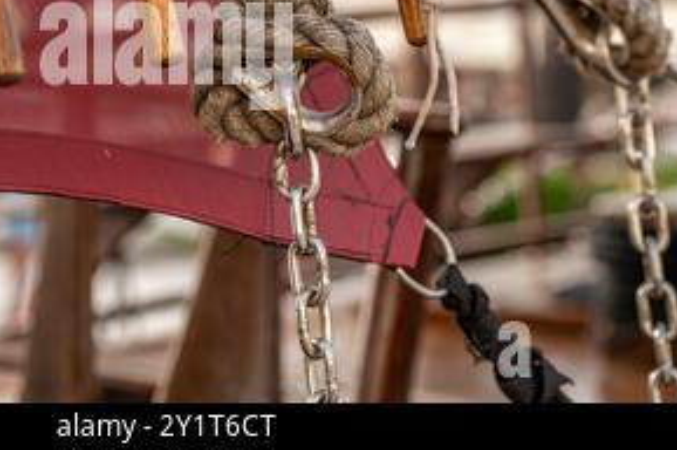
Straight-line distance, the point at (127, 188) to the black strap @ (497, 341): 1.1 feet.
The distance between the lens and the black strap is 6.5 feet.
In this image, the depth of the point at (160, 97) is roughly 6.8 feet.
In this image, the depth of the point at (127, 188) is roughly 6.5 feet.
